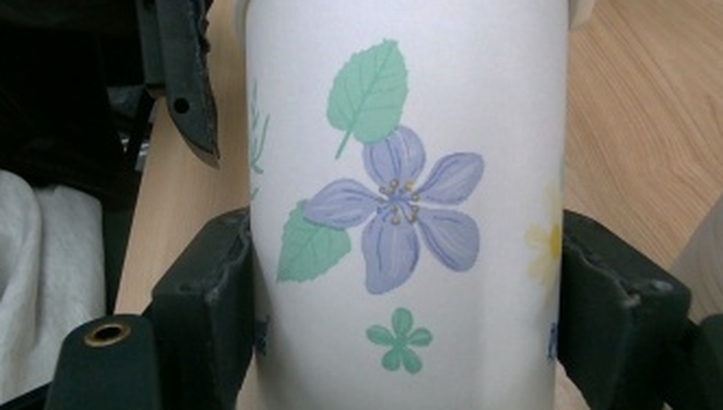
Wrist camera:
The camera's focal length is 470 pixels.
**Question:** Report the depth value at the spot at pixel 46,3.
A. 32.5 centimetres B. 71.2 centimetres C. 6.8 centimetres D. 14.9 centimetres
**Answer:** A.

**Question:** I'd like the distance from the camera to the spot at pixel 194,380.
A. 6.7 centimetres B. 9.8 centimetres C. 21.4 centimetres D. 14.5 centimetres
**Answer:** A.

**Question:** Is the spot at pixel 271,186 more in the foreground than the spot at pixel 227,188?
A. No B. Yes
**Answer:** B.

